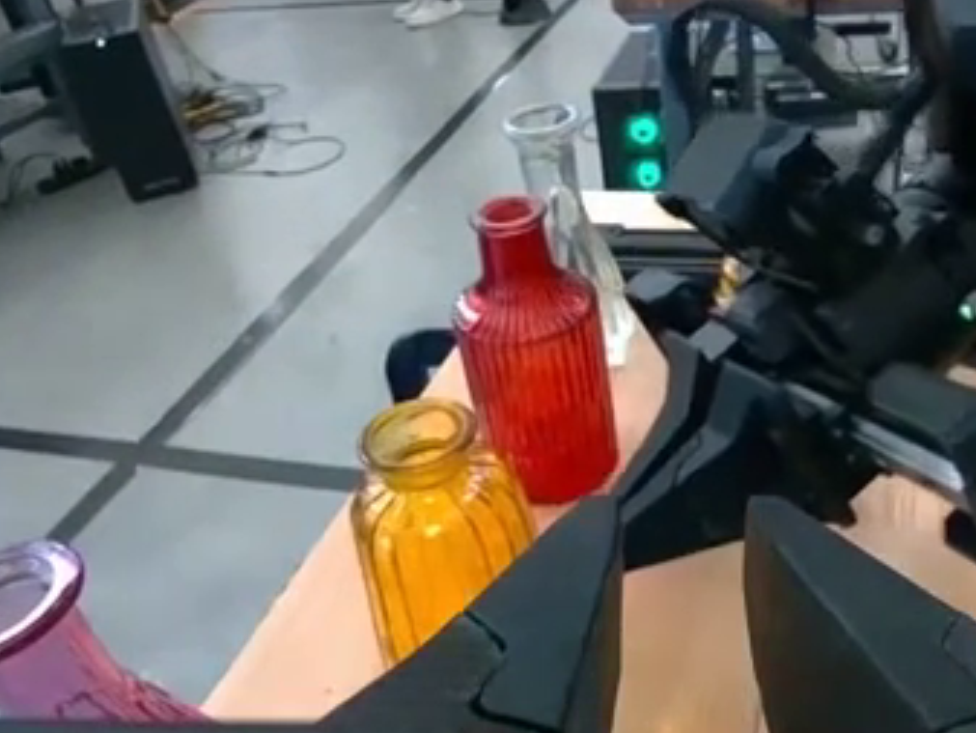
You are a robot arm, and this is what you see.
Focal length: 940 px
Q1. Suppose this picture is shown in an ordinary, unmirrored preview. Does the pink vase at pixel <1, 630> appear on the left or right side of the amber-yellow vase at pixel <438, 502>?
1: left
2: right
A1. 1

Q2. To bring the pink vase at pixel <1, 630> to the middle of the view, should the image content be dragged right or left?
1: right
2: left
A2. 1

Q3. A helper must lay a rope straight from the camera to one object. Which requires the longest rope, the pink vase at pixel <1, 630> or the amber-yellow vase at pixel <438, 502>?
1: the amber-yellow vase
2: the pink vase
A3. 1

